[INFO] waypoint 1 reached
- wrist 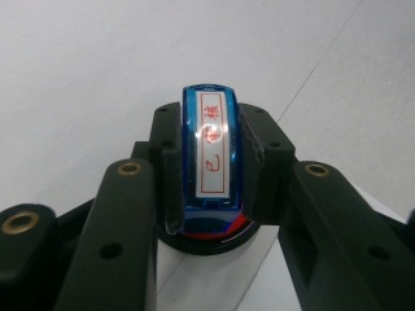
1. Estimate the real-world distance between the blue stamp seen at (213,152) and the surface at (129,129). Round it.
8 cm.
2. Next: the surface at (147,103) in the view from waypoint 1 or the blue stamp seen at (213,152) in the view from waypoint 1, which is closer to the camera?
The blue stamp seen at (213,152) in the view from waypoint 1.
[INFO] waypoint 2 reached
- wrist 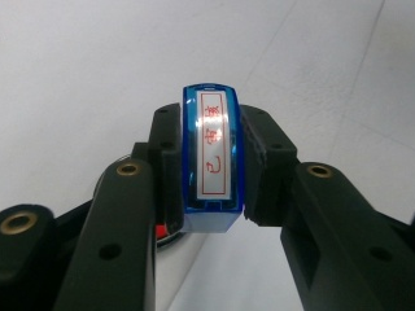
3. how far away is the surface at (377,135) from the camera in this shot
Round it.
25 cm.
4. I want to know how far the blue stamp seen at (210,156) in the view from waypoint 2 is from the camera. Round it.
10 cm.
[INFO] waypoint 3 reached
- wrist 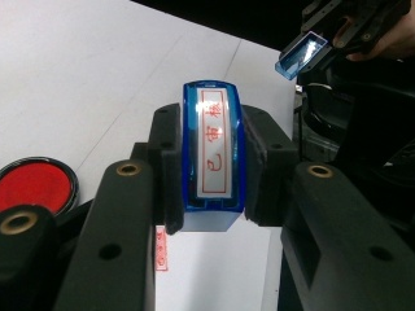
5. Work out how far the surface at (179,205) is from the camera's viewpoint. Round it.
9 cm.
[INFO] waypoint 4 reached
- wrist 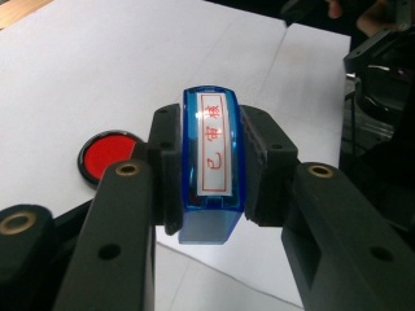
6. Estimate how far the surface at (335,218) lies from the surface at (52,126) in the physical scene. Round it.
31 cm.
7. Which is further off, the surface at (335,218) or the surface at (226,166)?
The surface at (226,166).
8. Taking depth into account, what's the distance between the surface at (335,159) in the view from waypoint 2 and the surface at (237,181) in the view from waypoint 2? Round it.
16 cm.
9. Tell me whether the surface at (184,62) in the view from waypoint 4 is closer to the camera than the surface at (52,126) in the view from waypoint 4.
No.
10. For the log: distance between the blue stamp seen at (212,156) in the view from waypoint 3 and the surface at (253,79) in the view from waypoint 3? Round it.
35 cm.
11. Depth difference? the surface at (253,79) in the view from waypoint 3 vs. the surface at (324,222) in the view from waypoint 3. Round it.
36 cm.
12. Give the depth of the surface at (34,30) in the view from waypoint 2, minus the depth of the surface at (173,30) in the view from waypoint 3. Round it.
-20 cm.
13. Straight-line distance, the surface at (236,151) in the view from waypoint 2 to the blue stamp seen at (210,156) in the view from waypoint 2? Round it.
1 cm.
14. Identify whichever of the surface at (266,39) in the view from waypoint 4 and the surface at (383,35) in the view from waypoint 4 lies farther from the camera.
The surface at (266,39) in the view from waypoint 4.
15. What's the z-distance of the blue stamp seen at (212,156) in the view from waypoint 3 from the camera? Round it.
10 cm.
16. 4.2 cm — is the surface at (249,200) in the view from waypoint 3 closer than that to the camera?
No.
